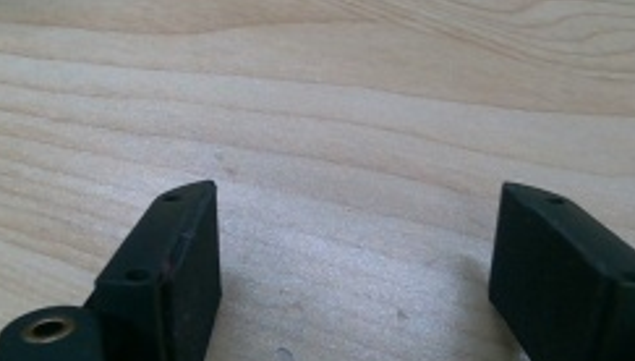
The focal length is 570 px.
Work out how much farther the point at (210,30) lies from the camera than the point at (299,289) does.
36 millimetres
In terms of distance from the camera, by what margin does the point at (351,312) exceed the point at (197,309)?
27 millimetres
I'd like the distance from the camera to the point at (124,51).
140 millimetres
